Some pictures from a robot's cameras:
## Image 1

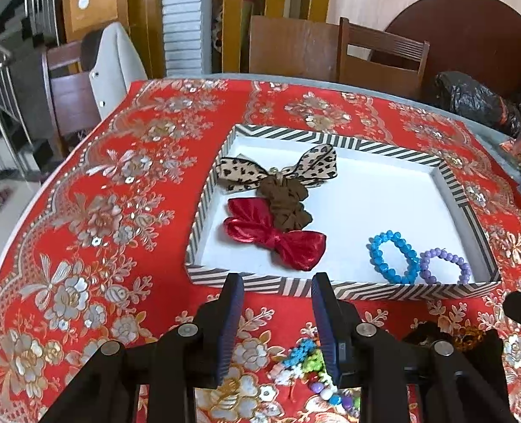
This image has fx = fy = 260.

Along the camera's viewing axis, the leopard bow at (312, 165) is 29.2 centimetres out.
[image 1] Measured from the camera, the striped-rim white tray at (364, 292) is 20.7 centimetres away.
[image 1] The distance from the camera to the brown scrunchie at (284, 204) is 27.0 centimetres.
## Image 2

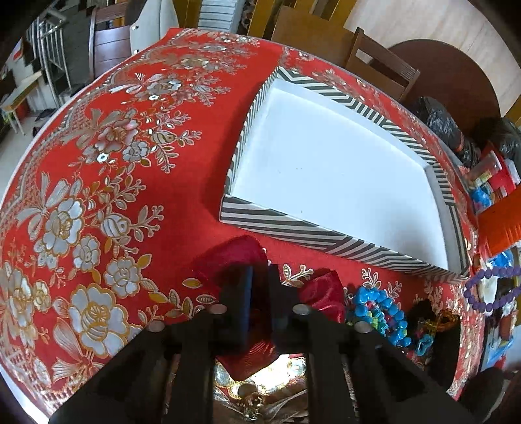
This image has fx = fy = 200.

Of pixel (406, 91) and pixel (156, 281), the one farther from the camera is pixel (406, 91).
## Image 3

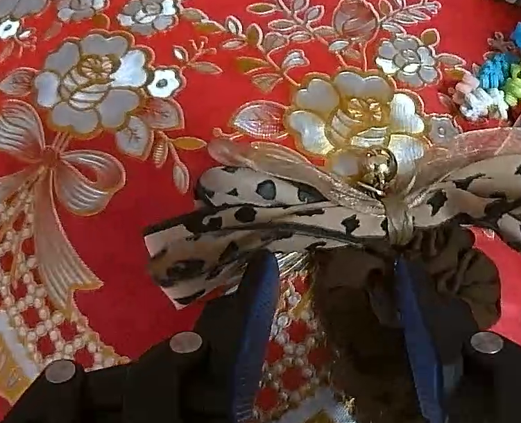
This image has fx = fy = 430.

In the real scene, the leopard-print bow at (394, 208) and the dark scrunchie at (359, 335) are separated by 3.8 centimetres, point to point.
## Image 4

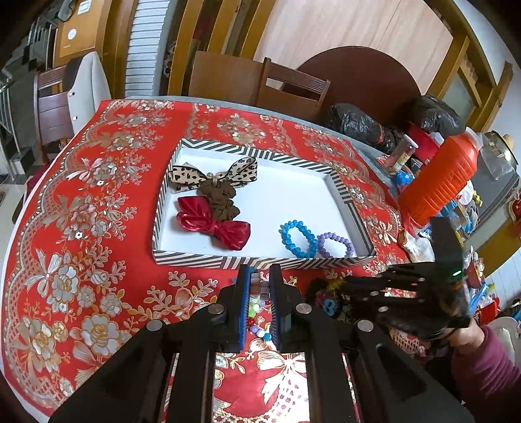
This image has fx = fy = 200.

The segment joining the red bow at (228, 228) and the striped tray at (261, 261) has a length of 6.6 centimetres.
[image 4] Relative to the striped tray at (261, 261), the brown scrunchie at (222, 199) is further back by 4.3 centimetres.
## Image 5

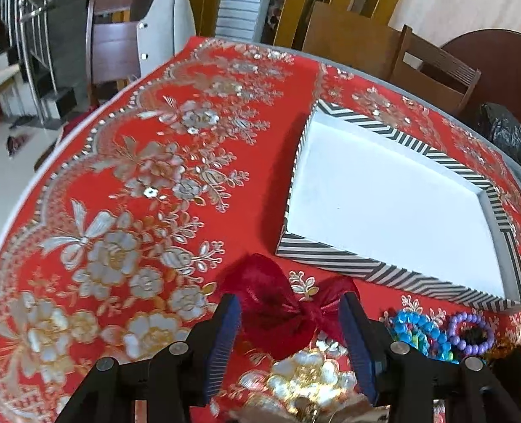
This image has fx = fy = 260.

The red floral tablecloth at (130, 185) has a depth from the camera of 23.7 centimetres.
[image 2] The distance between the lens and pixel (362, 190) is 19.4 centimetres.
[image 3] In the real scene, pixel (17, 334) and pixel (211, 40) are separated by 13.4 centimetres, point to point.
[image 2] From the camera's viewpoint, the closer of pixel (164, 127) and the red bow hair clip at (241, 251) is the red bow hair clip at (241, 251).
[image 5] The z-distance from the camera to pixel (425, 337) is 16.9 centimetres.
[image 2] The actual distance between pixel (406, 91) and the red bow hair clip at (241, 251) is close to 112.4 centimetres.
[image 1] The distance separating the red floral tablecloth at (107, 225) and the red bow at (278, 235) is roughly 20.1 centimetres.
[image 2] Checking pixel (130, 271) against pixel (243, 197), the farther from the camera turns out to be pixel (243, 197).
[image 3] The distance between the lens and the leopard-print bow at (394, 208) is 12.0 centimetres.
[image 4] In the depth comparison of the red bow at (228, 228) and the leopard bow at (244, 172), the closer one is the red bow.
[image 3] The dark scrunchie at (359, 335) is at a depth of 11.3 centimetres.
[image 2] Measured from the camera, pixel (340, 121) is 25.0 centimetres away.
